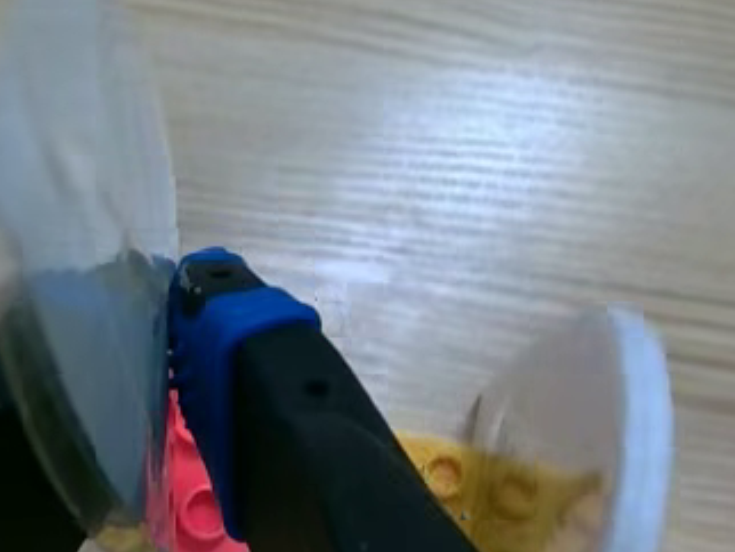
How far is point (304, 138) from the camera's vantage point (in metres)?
0.237

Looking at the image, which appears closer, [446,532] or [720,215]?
[446,532]

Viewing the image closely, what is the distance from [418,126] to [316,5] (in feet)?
0.154

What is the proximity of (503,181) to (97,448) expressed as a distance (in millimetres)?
161

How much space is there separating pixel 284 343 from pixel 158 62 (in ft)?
0.514

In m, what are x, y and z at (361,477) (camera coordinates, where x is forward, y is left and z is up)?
(0.079, 0.001, -0.018)

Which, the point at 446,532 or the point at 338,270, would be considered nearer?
the point at 446,532

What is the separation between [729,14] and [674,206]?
0.220ft

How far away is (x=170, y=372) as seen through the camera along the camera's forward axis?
0.410 ft

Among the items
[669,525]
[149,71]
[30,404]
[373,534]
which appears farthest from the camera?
[149,71]

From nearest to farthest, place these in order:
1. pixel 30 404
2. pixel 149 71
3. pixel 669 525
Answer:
1. pixel 30 404
2. pixel 669 525
3. pixel 149 71

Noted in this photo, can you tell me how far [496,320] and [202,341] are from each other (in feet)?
0.415

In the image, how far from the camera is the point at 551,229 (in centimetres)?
23.8

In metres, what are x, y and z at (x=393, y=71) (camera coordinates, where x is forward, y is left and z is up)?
(0.248, -0.007, 0.056)

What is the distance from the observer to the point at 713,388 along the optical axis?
0.229m

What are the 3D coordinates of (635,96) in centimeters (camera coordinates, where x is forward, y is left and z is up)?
(25.6, -7.3, 5.0)

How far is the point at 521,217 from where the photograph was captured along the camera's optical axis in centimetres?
23.8

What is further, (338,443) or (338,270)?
(338,270)

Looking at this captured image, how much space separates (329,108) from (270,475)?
0.160m

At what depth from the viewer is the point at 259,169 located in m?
0.232

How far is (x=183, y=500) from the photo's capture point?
153 mm

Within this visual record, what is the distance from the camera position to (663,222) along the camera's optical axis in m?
0.243

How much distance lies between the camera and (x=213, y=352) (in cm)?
10.8
